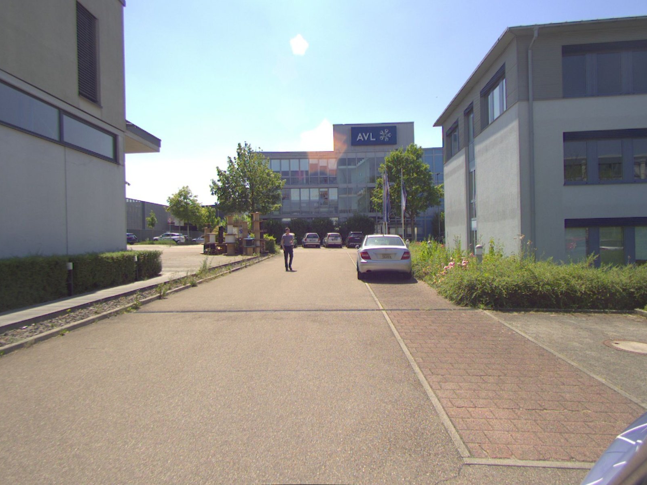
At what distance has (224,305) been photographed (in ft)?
28.0

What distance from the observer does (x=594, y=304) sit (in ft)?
26.6

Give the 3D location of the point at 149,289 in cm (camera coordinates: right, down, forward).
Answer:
(-448, 116, 1013)

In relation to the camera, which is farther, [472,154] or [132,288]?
[472,154]

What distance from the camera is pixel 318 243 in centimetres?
4089

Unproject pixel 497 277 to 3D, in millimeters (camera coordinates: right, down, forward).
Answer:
(3541, 675, 8313)

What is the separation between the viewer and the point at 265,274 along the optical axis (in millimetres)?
14965

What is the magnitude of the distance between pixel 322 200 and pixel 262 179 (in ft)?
42.9

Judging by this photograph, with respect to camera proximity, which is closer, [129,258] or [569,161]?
[129,258]

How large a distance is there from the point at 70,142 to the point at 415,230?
35680 millimetres

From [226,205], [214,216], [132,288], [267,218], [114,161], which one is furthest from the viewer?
[214,216]

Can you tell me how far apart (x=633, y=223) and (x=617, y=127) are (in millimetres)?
3520

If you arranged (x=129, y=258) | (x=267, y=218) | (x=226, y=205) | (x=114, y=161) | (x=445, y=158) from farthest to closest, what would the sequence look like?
(x=267, y=218) > (x=226, y=205) > (x=445, y=158) > (x=114, y=161) > (x=129, y=258)

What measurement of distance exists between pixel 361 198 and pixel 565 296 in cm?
4453

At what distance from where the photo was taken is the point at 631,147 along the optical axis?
15.5m

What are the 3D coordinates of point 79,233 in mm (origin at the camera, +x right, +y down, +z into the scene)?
(-6819, -250, 10953)

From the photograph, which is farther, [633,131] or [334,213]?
[334,213]

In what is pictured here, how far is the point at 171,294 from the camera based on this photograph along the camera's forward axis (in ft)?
33.8

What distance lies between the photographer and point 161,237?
59.3 meters

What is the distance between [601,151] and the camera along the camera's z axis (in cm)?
1558

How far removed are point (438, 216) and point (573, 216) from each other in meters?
31.5

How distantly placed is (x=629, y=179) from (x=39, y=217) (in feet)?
63.7

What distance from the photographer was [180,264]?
59.8 ft
